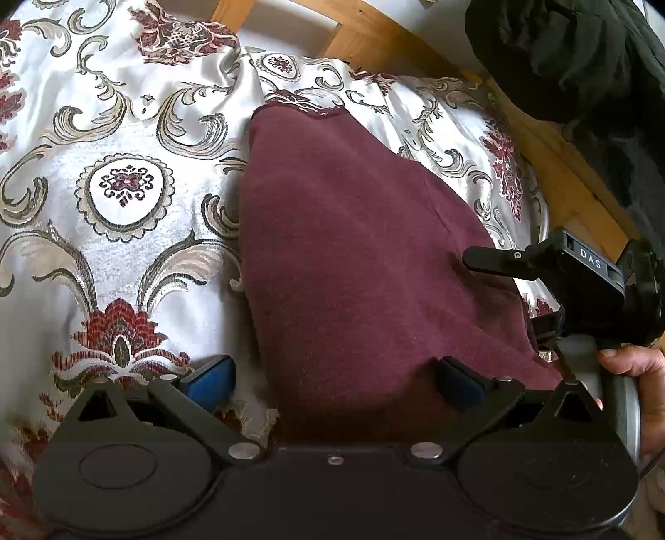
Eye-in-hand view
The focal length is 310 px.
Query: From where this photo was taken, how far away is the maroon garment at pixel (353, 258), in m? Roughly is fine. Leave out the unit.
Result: 0.16
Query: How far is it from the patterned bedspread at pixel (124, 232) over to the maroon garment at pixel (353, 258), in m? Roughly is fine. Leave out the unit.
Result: 0.13
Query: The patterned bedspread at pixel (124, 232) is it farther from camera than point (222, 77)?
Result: No
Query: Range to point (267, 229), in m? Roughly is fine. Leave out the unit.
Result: 0.16
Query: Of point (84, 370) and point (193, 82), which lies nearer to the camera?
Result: point (84, 370)
